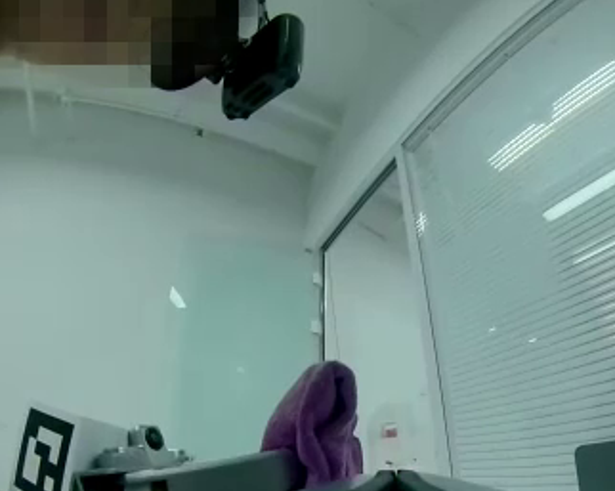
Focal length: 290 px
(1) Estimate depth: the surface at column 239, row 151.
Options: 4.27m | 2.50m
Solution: 2.50m
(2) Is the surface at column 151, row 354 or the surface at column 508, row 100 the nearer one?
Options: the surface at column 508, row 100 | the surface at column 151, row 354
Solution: the surface at column 508, row 100
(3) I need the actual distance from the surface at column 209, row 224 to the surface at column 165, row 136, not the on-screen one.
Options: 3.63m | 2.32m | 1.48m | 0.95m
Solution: 0.95m
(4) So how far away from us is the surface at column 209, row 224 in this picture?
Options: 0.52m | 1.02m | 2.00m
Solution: 2.00m
